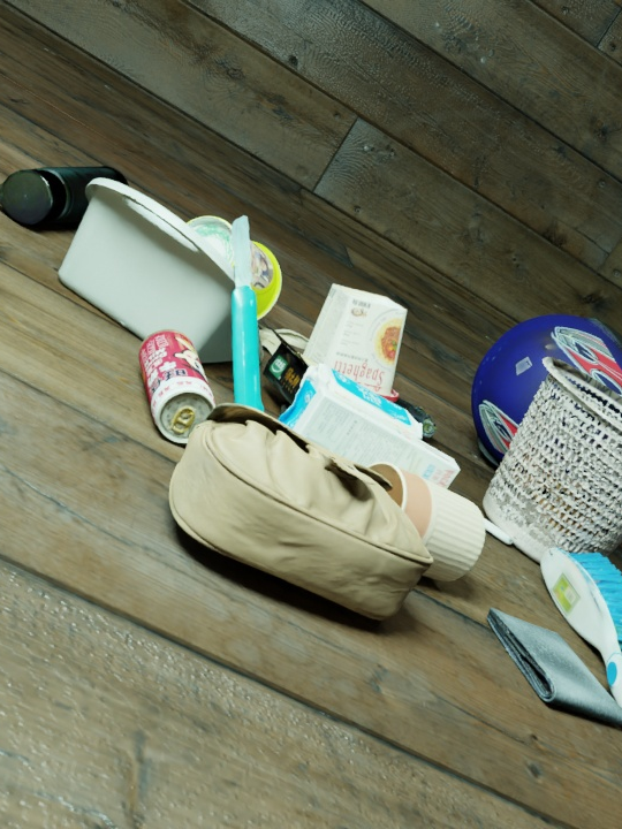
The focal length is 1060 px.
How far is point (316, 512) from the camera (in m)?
0.74
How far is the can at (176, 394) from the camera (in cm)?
93.0
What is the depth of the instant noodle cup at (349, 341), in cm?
125.3
